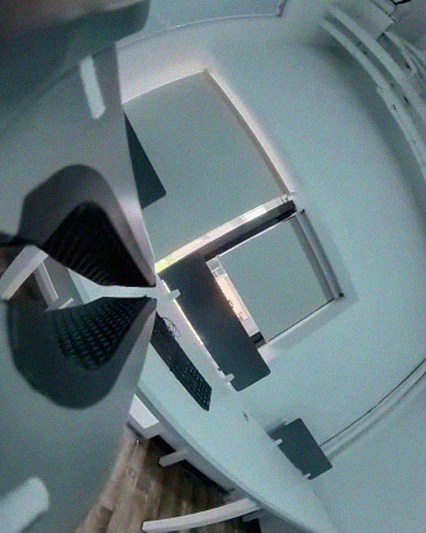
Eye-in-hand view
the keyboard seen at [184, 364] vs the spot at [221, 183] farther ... the spot at [221, 183]
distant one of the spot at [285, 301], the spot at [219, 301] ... the spot at [285, 301]
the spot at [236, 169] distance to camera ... 1.201 m
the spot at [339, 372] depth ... 1.027 m
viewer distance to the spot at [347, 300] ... 1.105 m
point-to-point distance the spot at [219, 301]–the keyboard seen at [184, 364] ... 0.400 m
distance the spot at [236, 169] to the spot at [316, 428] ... 1.992 m
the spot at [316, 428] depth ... 1.022 m
